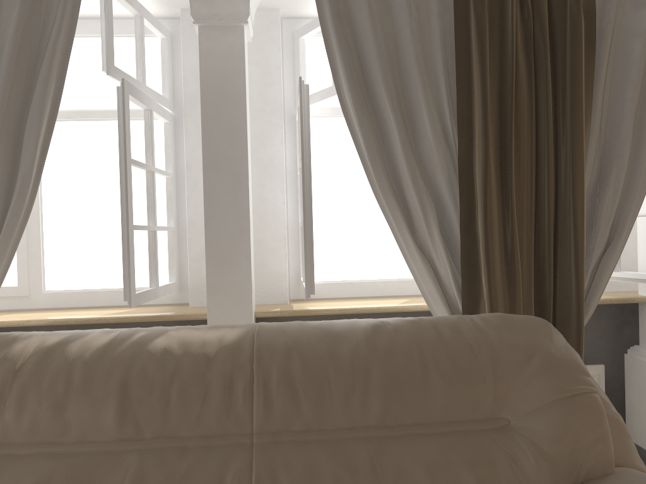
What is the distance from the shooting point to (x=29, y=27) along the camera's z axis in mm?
2057

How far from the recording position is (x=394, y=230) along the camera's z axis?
2193 mm

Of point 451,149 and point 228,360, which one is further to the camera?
point 451,149

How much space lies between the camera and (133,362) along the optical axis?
4.67 feet

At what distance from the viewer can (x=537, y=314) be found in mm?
2185

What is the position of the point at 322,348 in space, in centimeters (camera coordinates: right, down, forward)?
(0, 28, 147)

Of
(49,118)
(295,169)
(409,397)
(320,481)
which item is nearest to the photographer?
(320,481)

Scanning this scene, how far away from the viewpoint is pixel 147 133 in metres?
2.56

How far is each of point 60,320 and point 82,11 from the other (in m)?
1.53

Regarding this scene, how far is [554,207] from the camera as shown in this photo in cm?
217

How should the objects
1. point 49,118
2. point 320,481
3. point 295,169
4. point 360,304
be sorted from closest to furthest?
point 320,481
point 49,118
point 360,304
point 295,169

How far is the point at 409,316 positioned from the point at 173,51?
184 centimetres

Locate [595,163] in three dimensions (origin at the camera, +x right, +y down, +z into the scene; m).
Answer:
(1.09, -0.31, 2.24)

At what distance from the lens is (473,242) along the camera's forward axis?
2.11 meters

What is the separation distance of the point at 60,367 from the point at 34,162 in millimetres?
980

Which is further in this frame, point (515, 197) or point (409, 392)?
point (515, 197)

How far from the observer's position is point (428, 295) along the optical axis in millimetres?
2186

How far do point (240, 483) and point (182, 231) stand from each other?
1.84m

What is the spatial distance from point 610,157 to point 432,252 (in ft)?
2.66

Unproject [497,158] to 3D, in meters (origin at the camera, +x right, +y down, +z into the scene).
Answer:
(0.66, -0.32, 2.11)

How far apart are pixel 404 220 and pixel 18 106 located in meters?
1.51

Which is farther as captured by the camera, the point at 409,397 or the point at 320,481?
the point at 409,397

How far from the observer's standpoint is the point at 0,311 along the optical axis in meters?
2.88
